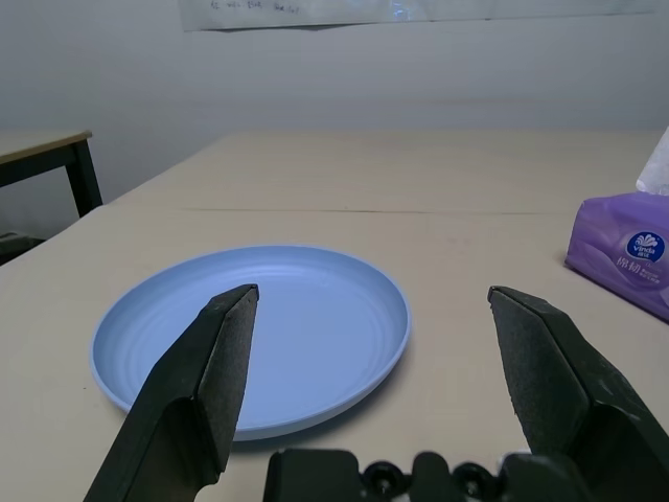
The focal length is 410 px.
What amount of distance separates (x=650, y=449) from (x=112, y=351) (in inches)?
9.76

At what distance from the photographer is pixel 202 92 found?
4.732 feet

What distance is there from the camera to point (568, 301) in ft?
0.997

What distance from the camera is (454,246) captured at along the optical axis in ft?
1.298

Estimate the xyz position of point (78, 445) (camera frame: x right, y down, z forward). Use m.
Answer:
(-0.123, 0.093, 0.194)

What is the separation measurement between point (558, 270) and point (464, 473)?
0.336 metres

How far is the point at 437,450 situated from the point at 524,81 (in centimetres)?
145.9

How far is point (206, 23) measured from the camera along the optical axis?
4.394 feet

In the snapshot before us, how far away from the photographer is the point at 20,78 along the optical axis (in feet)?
4.822

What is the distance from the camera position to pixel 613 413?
70mm

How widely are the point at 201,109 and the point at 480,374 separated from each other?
147.6 cm

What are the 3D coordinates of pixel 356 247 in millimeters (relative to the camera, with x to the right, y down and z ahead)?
(21, -4, 396)

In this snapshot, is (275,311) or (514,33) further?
(514,33)

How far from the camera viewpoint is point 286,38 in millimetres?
1346

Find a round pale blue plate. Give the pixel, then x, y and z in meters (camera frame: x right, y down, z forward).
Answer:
(303, 340), at (-0.020, 0.057, 0.261)

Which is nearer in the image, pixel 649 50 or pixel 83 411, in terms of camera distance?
pixel 83 411

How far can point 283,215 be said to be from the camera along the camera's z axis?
0.478 metres

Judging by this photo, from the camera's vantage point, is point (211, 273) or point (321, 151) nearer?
point (211, 273)
